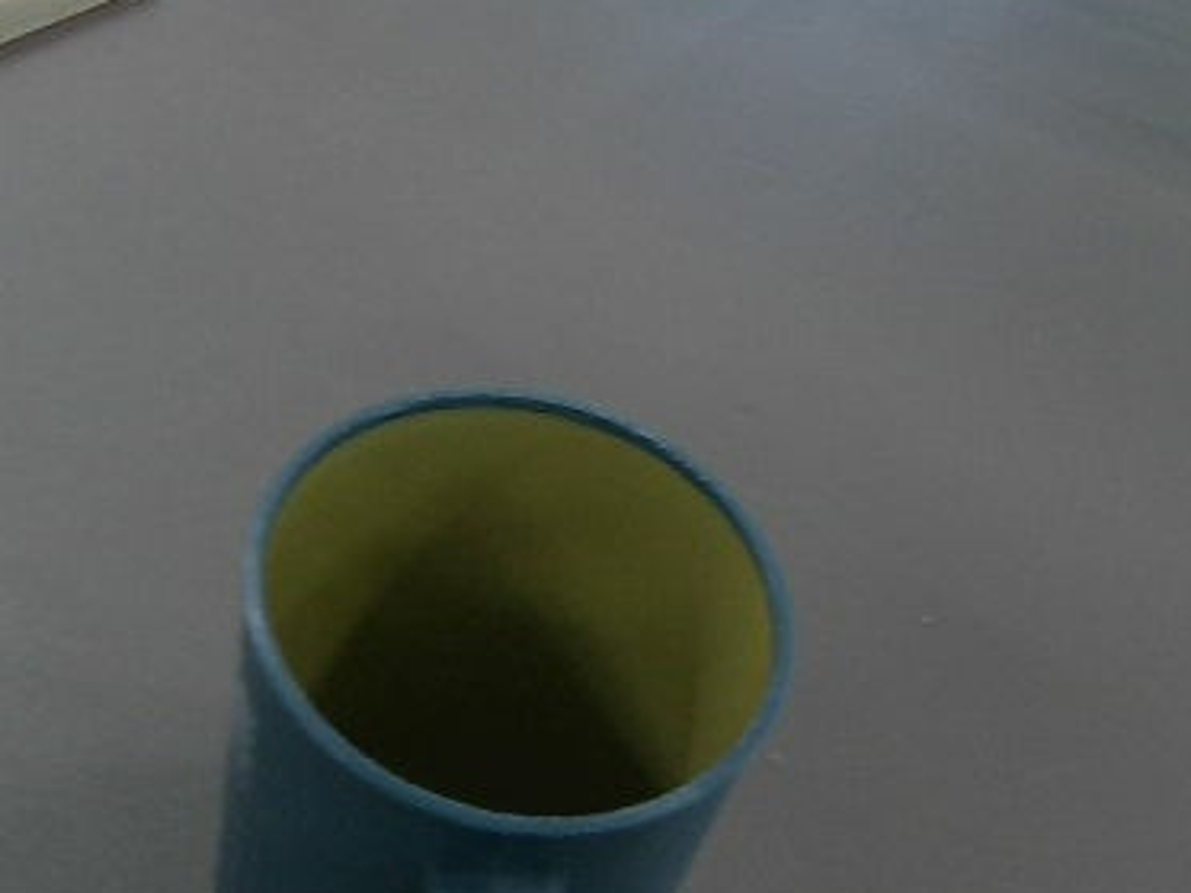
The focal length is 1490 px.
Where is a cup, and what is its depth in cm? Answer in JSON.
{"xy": [520, 651], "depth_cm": 27.3}
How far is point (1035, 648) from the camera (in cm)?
36.0
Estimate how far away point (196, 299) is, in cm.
40.6
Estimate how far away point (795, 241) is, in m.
0.485
